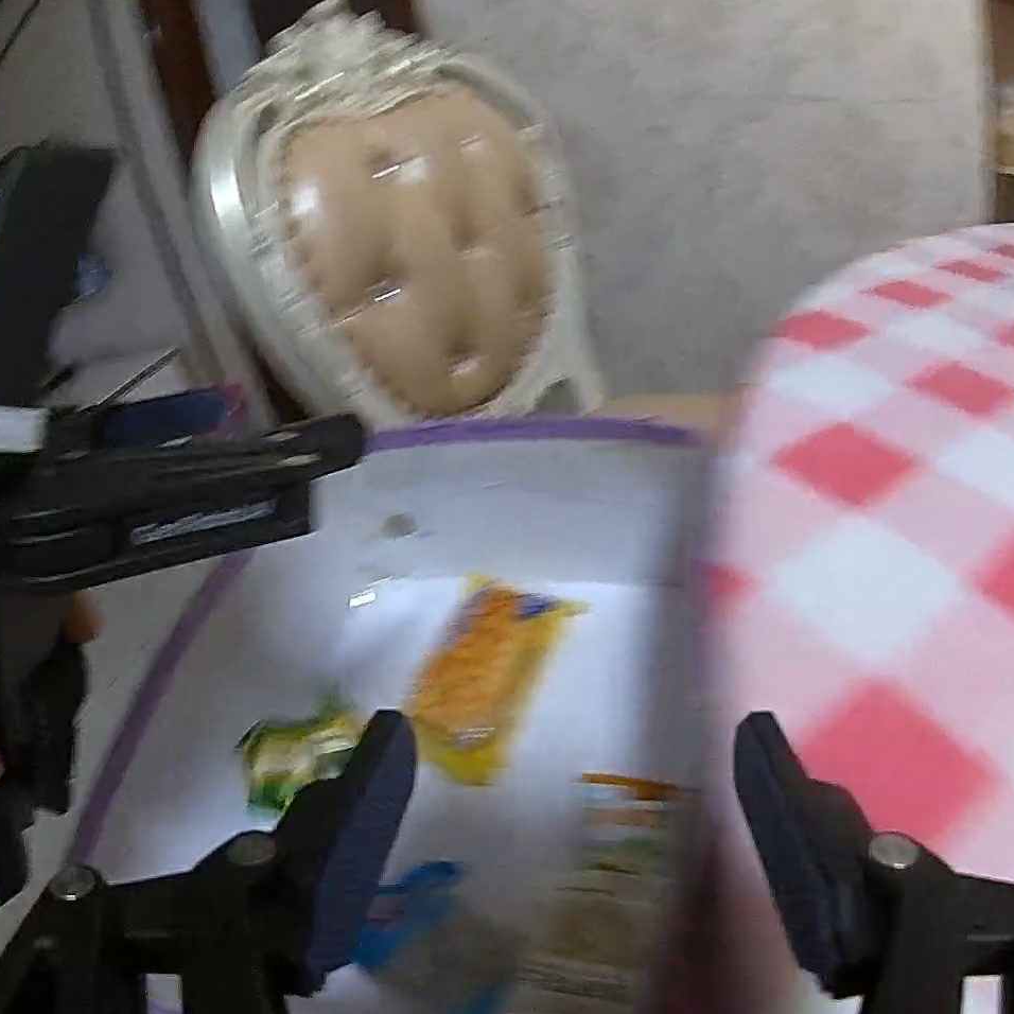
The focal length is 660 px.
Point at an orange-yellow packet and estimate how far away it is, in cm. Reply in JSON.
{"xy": [482, 669], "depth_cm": 33.9}
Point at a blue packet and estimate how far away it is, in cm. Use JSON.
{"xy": [418, 915], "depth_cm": 25.3}
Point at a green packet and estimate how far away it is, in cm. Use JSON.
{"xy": [301, 746], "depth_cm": 31.8}
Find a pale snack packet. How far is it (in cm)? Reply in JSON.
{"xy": [598, 915], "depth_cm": 25.1}
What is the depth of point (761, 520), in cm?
25.4
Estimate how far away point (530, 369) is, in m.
0.835
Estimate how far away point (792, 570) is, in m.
0.229
